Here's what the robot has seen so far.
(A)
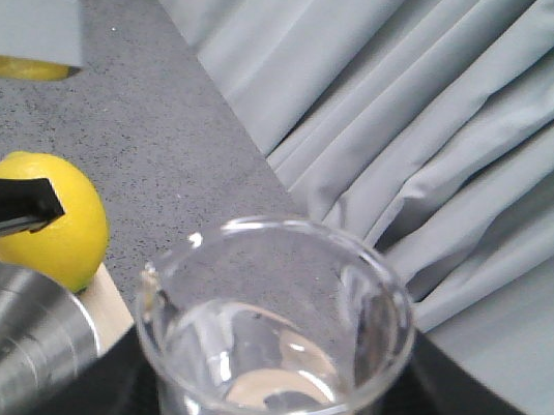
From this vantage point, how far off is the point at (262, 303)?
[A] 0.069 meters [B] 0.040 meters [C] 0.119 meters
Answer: [C] 0.119 meters
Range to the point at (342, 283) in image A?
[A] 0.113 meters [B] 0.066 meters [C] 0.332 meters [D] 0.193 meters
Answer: [A] 0.113 meters
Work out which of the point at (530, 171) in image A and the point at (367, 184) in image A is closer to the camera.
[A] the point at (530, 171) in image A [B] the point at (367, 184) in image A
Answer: [A] the point at (530, 171) in image A
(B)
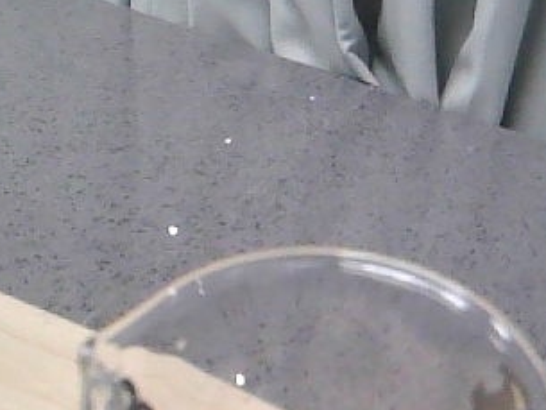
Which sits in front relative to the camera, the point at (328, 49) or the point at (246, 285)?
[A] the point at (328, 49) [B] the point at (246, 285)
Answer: [B] the point at (246, 285)
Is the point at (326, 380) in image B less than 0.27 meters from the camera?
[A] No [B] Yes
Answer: [B] Yes
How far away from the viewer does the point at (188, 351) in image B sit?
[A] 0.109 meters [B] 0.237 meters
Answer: [A] 0.109 meters
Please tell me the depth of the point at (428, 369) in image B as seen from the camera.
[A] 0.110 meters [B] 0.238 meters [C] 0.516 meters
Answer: [A] 0.110 meters
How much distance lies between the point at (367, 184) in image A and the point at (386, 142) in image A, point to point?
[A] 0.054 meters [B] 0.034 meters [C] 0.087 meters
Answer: [A] 0.054 meters
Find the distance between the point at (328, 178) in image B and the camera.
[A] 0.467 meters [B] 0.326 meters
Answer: [A] 0.467 meters
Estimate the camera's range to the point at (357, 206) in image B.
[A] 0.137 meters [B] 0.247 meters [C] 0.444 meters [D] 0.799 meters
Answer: [C] 0.444 meters
